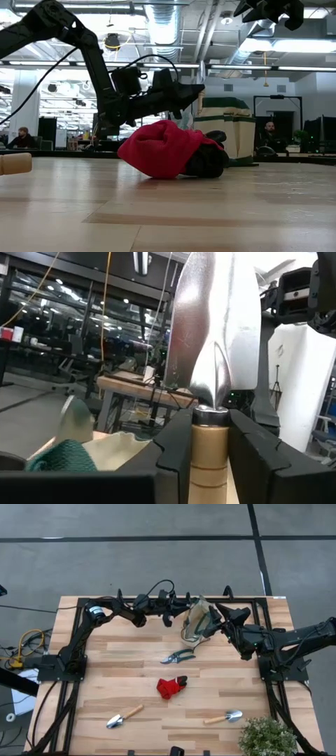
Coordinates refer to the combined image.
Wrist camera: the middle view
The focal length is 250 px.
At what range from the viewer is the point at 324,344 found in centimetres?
348.4

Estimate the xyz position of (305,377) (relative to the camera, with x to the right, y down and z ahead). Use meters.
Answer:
(2.098, -0.018, 3.581)

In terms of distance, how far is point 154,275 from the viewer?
3.85 metres

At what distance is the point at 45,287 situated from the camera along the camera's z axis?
383.9 centimetres

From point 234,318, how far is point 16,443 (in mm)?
2652

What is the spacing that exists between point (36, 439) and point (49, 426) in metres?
0.40

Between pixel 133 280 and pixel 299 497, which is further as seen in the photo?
pixel 133 280

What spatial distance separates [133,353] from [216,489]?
3919 mm

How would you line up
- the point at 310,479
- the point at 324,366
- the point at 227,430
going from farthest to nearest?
the point at 324,366 → the point at 227,430 → the point at 310,479

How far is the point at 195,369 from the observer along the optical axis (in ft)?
0.34

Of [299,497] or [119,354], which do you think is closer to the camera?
[299,497]

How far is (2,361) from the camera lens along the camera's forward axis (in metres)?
3.69

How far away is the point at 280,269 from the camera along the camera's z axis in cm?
373.7

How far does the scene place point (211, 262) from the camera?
103mm

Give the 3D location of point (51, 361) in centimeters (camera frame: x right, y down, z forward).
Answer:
(-176.9, -24.8, 388.2)

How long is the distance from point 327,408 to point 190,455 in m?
4.40

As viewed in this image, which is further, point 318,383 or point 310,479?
point 318,383

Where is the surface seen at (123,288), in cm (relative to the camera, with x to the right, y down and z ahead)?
(-66.6, -137.0, 384.4)

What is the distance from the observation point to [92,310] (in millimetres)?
3902

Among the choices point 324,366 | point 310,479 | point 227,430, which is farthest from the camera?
point 324,366

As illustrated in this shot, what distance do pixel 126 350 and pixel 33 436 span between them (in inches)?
73.98

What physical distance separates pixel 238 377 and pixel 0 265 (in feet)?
15.43

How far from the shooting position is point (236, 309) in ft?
0.34
